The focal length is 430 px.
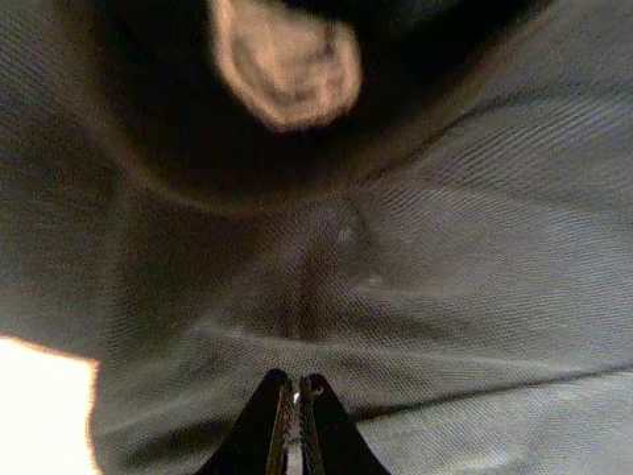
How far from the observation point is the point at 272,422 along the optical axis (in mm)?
70

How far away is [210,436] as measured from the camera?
0.410 ft

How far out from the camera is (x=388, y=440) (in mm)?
130

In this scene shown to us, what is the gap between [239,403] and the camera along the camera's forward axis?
0.120m

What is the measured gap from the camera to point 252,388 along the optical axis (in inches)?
4.66
